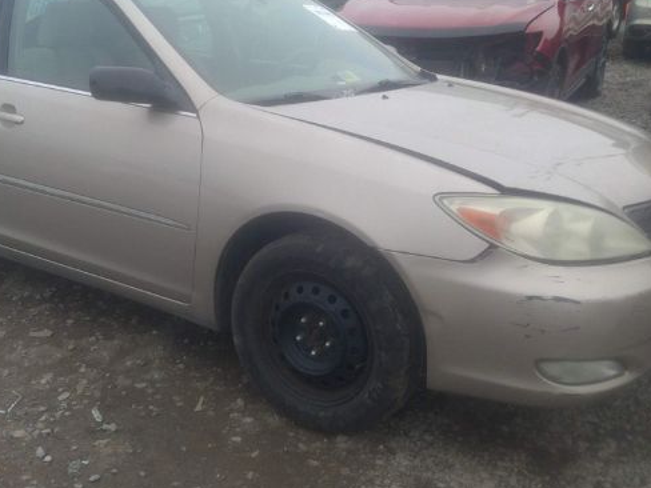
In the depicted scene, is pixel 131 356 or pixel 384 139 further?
pixel 131 356

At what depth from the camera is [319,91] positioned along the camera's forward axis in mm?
3399

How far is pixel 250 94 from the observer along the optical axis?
10.5 ft

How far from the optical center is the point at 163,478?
273cm

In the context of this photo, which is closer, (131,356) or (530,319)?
(530,319)

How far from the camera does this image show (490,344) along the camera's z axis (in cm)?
259

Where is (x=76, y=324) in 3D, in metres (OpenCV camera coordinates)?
(-1.13, 0.37, 3.76)

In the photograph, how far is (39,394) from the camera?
10.5 feet

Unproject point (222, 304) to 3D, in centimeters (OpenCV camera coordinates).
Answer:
(-39, 23, 312)

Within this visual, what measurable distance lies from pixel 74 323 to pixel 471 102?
2021 millimetres

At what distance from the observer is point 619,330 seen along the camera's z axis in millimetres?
2591

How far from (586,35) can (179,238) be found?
5.35 metres

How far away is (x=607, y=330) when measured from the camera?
2.57 metres

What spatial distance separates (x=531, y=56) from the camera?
20.1 feet

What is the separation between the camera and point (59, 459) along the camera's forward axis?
2.82 m

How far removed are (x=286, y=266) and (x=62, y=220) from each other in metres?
1.14

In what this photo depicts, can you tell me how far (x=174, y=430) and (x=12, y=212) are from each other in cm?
130

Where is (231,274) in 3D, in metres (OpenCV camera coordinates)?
(-0.35, 0.11, 3.07)

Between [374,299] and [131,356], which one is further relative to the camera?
[131,356]

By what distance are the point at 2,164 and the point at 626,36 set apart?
930cm

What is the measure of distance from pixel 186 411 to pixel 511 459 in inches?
46.3
